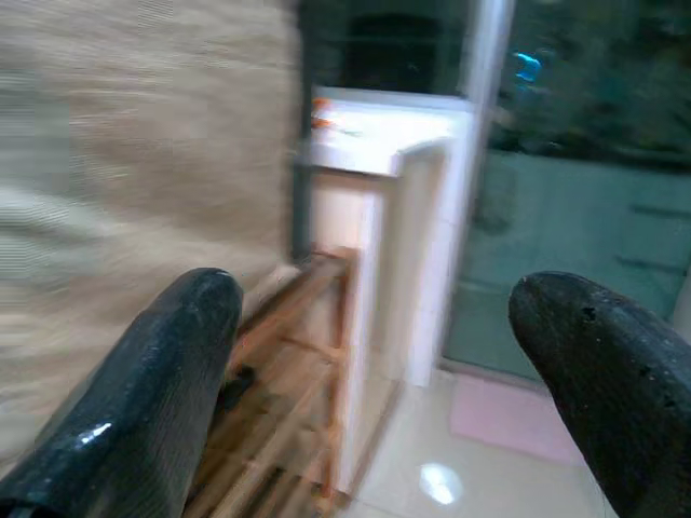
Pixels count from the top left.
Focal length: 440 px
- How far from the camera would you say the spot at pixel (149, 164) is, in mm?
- Measured from the camera, the spot at pixel (149, 164) is 279 mm away.
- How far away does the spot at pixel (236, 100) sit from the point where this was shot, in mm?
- The estimated depth of the spot at pixel (236, 100) from the camera is 354 mm.
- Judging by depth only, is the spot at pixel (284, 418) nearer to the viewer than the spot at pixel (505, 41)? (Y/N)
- Y
